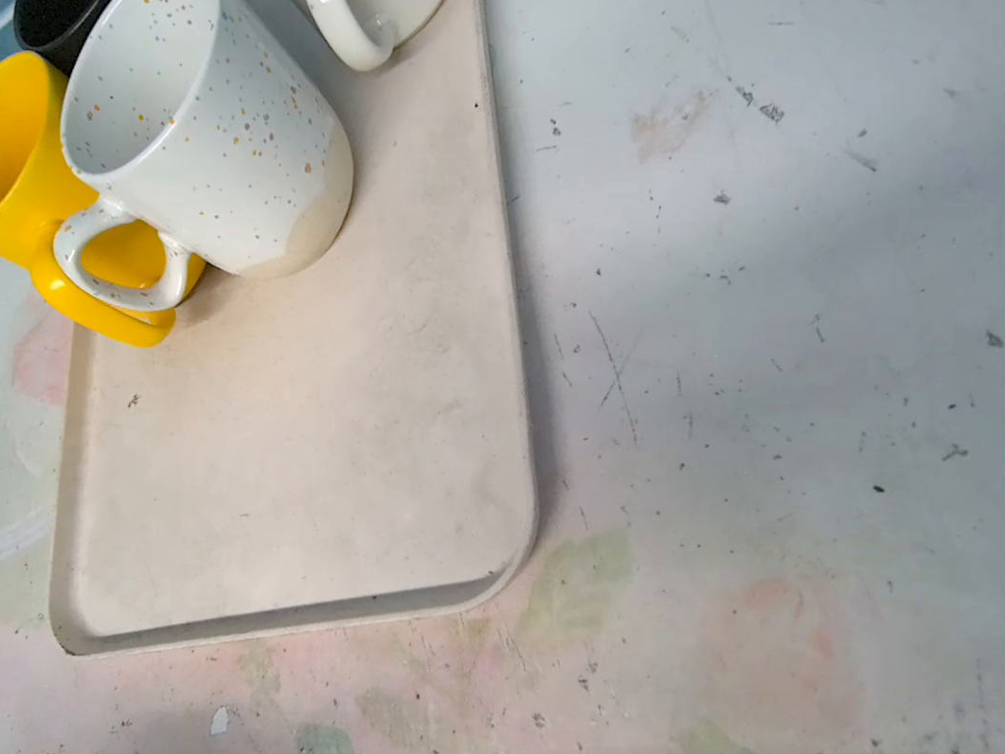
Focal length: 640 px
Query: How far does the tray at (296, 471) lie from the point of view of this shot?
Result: Approximately 28.5 cm
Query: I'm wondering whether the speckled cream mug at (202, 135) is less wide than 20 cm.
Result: Yes
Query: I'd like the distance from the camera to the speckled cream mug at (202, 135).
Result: Approximately 22.9 cm
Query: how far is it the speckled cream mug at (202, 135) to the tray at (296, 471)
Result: Approximately 12.8 cm
